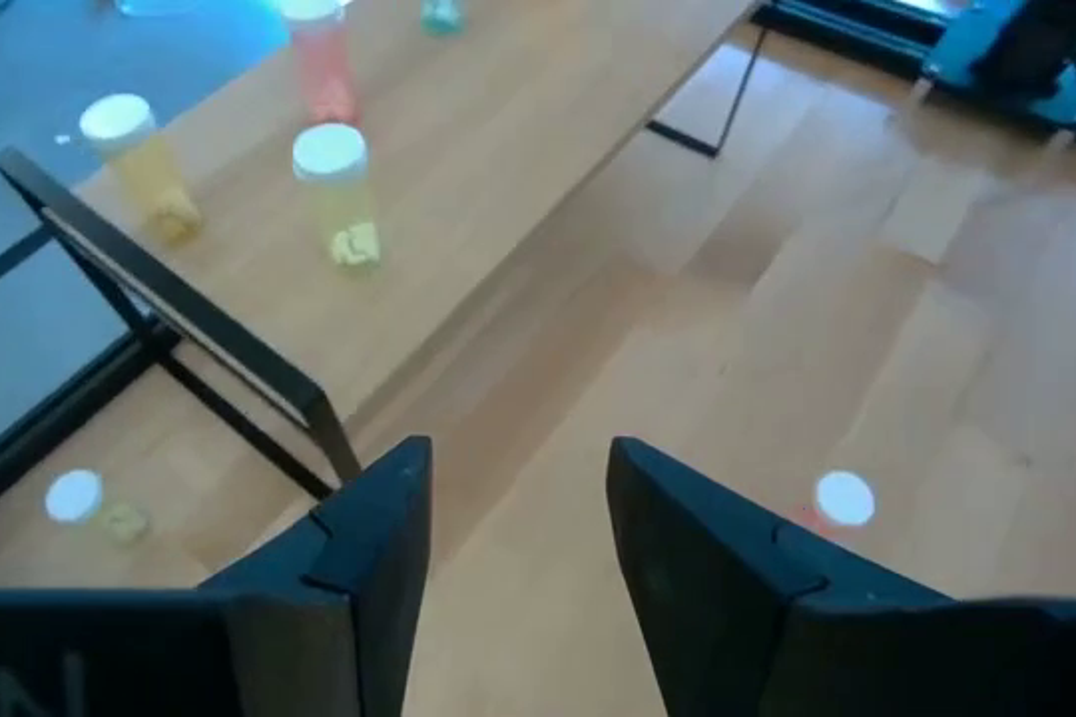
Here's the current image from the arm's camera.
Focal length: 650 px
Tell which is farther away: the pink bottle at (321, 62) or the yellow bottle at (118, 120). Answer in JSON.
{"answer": "pink bottle"}
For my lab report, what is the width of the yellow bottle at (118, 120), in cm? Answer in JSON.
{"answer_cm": 2.3}
